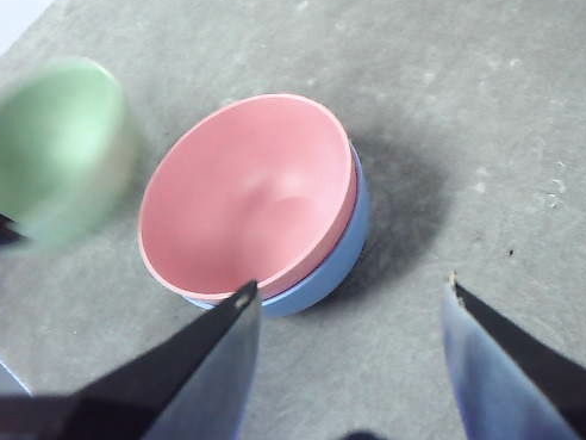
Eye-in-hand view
Question: Within the frame, could more equal-width items be lined up side by side to the left of the green bowl @ column 50, row 156 than to its right?
Answer: No.

Question: Which image direction, right or left, takes a centred tool toward the green bowl @ column 50, row 156?
Answer: Left.

